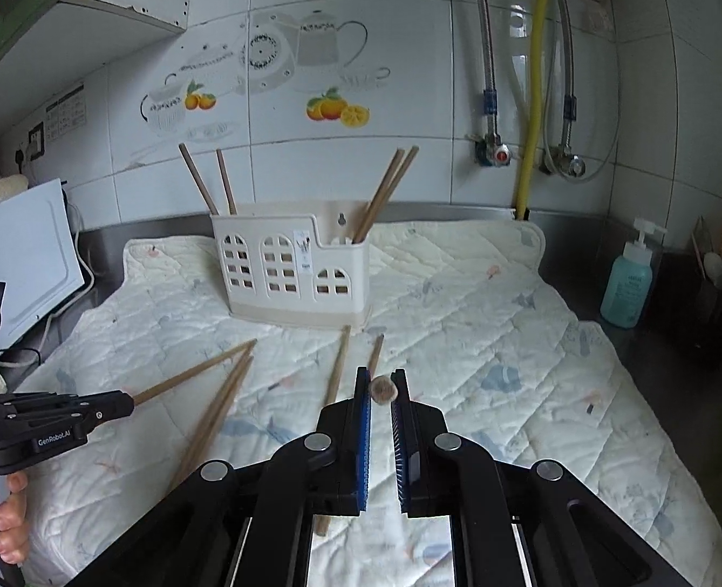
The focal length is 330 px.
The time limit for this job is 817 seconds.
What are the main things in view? Grippers, wooden sticks, a plastic holder, a quilted mat, a pump bottle, a yellow pipe and wall tiles
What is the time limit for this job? 817 seconds
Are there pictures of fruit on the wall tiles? Yes, there are
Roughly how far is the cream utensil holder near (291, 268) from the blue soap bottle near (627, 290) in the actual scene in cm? 45.9
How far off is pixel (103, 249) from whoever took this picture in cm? 57.8
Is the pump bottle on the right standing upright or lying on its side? Standing upright
